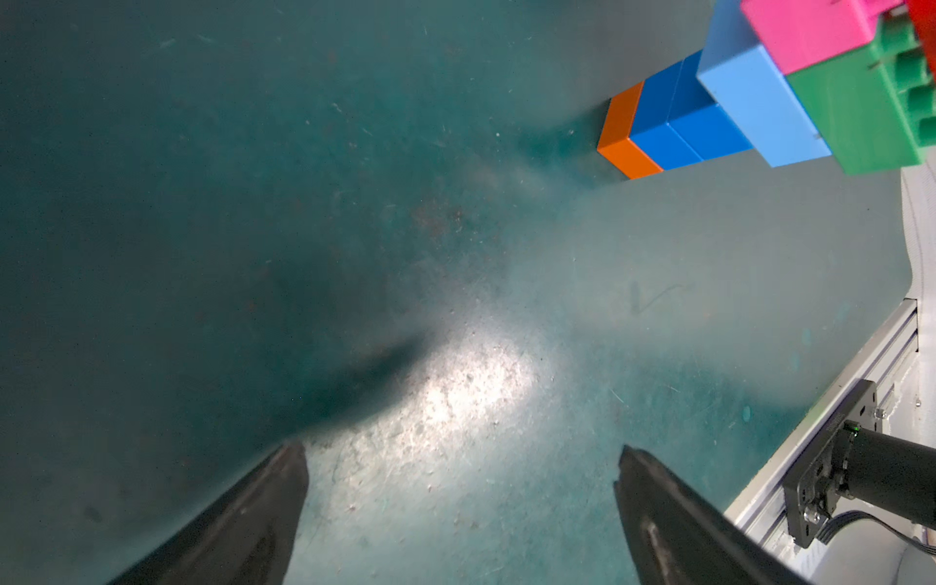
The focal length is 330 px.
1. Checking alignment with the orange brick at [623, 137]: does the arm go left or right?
Right.
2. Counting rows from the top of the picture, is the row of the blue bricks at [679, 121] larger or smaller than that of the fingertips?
Smaller.
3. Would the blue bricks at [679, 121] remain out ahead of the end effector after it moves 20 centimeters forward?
No.
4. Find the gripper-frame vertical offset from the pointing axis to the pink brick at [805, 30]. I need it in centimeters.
Up 10.5 centimeters.
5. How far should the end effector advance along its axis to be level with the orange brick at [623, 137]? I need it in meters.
0.107 meters.
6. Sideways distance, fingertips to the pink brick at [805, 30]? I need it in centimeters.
Right 8.9 centimeters.
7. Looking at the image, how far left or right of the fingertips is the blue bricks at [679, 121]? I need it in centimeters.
Right 8.9 centimeters.
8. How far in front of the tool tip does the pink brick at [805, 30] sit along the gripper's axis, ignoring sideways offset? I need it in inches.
1.6 inches.
